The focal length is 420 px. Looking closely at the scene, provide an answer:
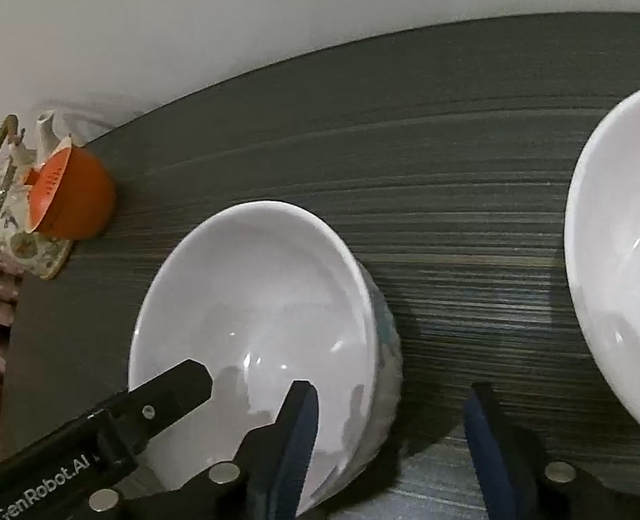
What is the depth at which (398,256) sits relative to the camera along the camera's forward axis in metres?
0.171

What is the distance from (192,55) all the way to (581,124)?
28.0cm

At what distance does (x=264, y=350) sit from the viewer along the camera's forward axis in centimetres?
16.7

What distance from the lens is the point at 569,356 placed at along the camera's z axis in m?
0.121

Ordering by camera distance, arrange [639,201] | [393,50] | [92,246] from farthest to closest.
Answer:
[92,246] → [393,50] → [639,201]

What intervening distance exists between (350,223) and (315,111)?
3.31 inches

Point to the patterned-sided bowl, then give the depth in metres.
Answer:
(255, 327), 0.167 metres

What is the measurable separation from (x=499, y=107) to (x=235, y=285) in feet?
0.459

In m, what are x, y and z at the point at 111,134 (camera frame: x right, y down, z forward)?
(-0.239, -0.141, 0.416)

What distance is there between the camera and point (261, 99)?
0.269m

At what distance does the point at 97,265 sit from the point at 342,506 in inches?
10.98

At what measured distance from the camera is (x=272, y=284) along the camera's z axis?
159 mm

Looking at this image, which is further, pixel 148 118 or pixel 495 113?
pixel 148 118

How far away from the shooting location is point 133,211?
1.023ft

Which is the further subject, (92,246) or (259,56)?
(92,246)

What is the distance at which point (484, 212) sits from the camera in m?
0.158

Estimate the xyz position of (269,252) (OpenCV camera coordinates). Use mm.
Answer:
(-18, -3, 149)

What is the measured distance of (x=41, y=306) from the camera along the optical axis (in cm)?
37.8
